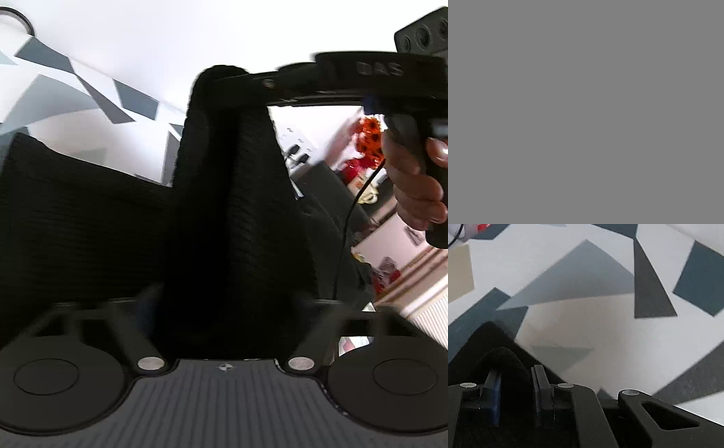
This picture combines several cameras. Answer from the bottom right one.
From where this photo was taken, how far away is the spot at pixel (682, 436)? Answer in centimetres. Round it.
7
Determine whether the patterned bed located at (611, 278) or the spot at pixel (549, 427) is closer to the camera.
spot at pixel (549, 427)
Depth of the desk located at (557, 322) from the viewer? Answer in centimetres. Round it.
34
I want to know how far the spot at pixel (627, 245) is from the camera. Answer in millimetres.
403
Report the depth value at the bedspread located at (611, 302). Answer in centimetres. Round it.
36
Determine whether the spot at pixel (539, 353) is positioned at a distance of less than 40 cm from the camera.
yes
